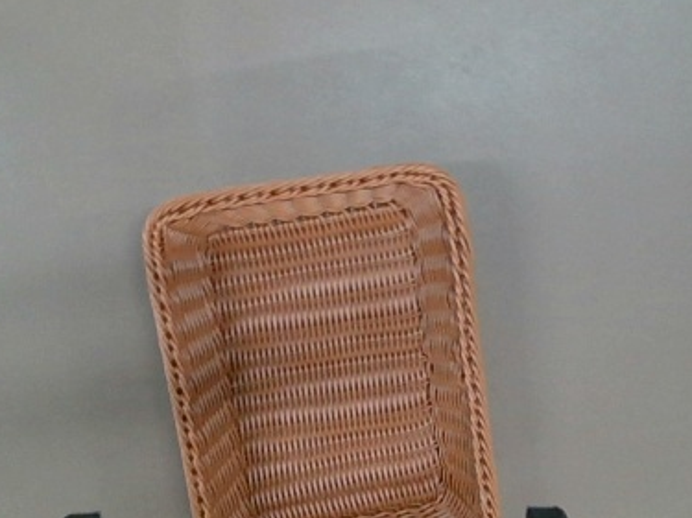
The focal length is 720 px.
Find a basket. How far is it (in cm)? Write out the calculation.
Position in the image: (312, 301)
Opposite edges: (173, 407), (480, 363)
Apparent span = sqrt((480 - 173)^2 + (407 - 363)^2) = 310 px
Physical span: about 24.2 cm
Distance = focal length * physical span / apparent span = 720 * 24.2 / 310 = 56.2 cm
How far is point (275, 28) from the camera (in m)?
0.569
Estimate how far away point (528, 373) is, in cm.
61.7
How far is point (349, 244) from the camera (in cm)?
59.4
